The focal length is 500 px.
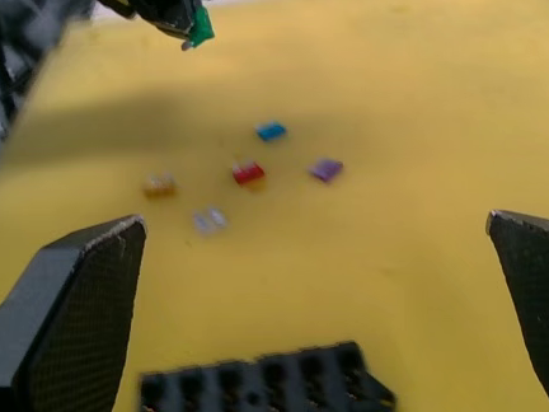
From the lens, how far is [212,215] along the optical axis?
29.6 centimetres

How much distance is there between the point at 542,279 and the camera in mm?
85

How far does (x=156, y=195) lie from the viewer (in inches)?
12.26

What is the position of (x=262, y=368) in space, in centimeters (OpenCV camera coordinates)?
(-0.5, 6.6, 20.3)

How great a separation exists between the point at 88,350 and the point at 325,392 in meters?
0.14

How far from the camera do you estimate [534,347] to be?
89 mm

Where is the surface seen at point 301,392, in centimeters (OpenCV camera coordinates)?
(1.0, 7.1, 19.2)

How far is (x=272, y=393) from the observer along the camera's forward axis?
0.20 m

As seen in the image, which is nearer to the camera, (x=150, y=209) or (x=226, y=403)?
(x=226, y=403)

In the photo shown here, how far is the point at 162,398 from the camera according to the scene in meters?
0.20

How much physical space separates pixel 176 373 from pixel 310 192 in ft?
0.47

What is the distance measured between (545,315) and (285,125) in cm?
29.0

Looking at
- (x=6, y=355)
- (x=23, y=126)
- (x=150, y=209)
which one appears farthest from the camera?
(x=23, y=126)

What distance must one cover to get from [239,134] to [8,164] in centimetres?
16.5

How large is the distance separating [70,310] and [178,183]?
0.26m

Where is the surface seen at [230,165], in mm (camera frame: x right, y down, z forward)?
(-29, -26, 330)

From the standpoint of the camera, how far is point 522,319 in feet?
0.31

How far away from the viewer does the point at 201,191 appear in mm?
312

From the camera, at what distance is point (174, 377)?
205mm

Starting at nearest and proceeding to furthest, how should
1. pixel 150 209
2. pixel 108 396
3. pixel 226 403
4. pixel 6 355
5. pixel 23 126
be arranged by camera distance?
pixel 6 355 < pixel 108 396 < pixel 226 403 < pixel 150 209 < pixel 23 126

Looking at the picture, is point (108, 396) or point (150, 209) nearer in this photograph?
point (108, 396)

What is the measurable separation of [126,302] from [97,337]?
1.5cm

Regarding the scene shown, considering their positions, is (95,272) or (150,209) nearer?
(95,272)
